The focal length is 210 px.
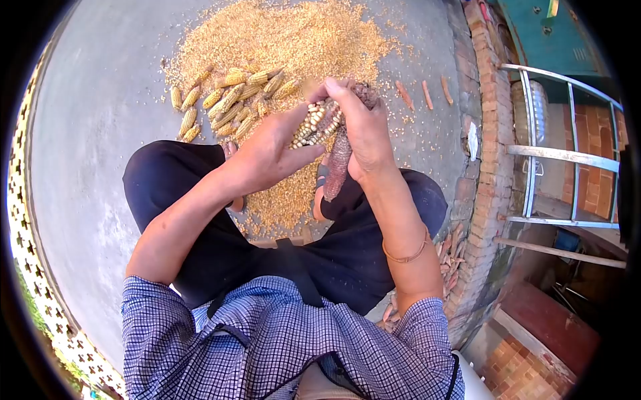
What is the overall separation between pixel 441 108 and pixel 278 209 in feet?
2.710

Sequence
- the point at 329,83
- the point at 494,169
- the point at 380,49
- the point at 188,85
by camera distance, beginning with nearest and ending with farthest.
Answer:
the point at 329,83
the point at 188,85
the point at 380,49
the point at 494,169

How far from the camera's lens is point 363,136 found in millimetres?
189

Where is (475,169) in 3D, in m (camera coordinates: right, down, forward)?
(0.805, -0.151, 0.848)

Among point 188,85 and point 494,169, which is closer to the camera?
point 188,85

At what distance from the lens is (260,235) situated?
0.747 metres

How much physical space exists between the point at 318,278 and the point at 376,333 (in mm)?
151

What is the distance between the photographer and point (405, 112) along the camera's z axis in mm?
733

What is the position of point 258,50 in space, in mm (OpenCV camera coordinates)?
(-226, -535, 578)

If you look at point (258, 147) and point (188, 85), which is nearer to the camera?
point (258, 147)

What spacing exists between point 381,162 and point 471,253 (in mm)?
1058

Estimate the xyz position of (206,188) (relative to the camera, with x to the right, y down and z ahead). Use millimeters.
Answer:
(-122, -10, 194)

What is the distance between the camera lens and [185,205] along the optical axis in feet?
0.631

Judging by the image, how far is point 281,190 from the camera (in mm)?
721

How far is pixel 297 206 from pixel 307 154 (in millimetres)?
533

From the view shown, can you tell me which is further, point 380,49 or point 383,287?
point 380,49

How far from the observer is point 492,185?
763mm

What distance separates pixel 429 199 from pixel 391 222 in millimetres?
93

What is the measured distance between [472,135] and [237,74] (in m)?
1.073

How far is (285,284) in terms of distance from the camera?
1.121ft

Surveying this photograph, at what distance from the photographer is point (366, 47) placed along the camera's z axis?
25.41 inches

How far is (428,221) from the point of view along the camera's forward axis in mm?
292

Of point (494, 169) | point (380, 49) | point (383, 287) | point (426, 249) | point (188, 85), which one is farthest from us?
point (494, 169)
